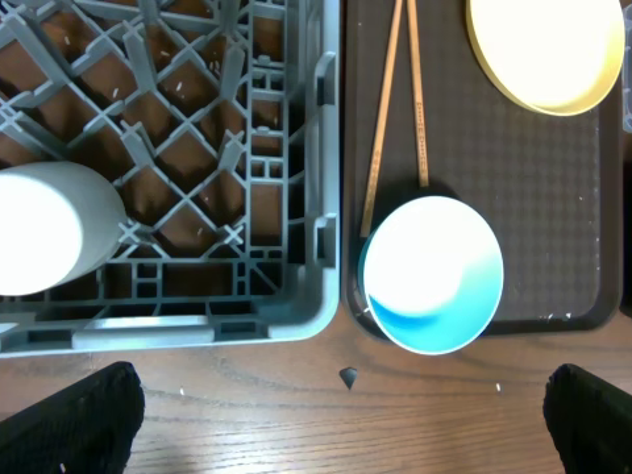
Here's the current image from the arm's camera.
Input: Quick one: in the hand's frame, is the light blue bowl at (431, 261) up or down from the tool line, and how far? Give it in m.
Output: It's 0.107 m down.
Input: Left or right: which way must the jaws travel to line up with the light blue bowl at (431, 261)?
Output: Right for the light blue bowl at (431, 261).
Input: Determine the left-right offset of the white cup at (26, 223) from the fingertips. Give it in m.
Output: It's 0.141 m to the left.
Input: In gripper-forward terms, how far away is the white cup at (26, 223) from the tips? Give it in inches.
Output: Around 4.1 in forward.
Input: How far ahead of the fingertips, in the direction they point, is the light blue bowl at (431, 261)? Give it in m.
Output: 0.248 m ahead.
